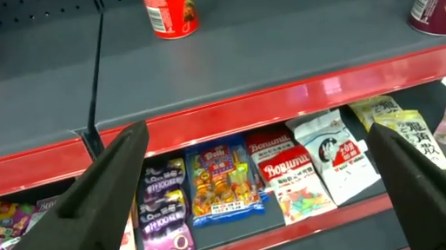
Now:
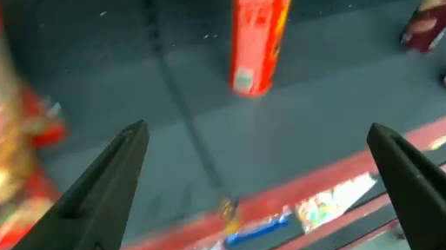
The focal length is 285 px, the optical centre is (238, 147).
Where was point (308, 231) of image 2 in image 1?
[289, 223]
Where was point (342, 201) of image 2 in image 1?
[336, 195]
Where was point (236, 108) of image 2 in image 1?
[150, 50]
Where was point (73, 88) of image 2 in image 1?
[17, 39]
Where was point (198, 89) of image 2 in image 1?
[123, 36]
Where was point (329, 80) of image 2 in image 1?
[266, 22]
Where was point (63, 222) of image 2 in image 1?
on the gripper
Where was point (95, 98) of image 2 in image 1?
[29, 45]
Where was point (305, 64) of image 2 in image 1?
[245, 10]
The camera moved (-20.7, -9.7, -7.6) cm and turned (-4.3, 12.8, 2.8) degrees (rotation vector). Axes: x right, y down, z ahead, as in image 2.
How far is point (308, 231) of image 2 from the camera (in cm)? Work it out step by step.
Same point in image 1: (289, 223)
Lens distortion: small
Without the rotation = (289, 223) rotated by (4.3, -12.8, -2.8) degrees = (227, 198)
Parallax in x = 227 − 308 = -81 px
Pixels from centre = 227 − 238 = -11 px
Depth = (focal length × move right − pixels from centre × move ahead) ÷ parallax = (285 × (-20.7) − (-11) × (-7.6)) ÷ (-81) = (-5899.5 − 83.6) ÷ (-81) = -5983.1 ÷ (-81) = 73.9 cm
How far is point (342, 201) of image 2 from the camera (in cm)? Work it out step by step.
Same point in image 1: (336, 195)
Lens distortion: small
Without the rotation = (336, 195) rotated by (4.3, -12.8, -2.8) degrees = (270, 168)
Parallax in x = 270 − 342 = -72 px
Pixels from centre = 270 − 238 = 32 px
Depth = (focal length × move right − pixels from centre × move ahead) ÷ parallax = (285 × (-20.7) − 32 × (-7.6)) ÷ (-72) = (-5899.5 − (-243.2)) ÷ (-72) = -5656.3 ÷ (-72) = 78.6 cm
